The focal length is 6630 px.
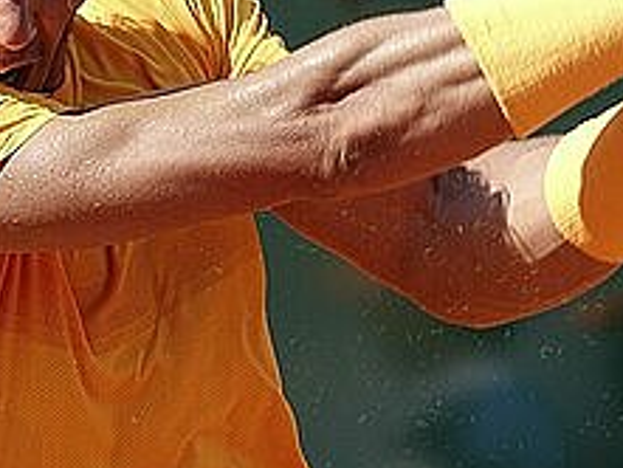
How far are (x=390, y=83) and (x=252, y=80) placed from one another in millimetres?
159

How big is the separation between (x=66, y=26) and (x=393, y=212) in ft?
2.27

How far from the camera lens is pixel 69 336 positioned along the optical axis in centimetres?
714

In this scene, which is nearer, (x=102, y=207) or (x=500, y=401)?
(x=102, y=207)

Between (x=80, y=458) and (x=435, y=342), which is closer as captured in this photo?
(x=80, y=458)

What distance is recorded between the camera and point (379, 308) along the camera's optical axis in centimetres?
1324

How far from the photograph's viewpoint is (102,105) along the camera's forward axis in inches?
282

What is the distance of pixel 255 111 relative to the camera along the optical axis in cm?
675

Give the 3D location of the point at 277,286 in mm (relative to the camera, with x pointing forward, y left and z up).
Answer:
(13142, 67, -103)

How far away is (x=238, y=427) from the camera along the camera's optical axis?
7.30 metres

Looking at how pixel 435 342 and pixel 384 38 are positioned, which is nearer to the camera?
pixel 384 38

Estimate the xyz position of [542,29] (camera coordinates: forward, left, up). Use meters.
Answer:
(6.63, -0.23, 0.20)

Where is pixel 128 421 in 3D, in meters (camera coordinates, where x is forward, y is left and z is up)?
(7.15, 0.20, -0.20)

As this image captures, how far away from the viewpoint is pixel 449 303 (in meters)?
7.72

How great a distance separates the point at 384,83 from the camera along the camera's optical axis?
6750 mm

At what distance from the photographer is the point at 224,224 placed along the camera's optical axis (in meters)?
7.37

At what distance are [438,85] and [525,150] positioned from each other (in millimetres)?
1084

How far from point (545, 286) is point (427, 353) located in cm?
570

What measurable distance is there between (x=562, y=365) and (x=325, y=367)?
21.2 inches

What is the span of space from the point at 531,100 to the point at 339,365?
6.52 metres

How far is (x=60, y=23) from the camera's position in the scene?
7059 mm
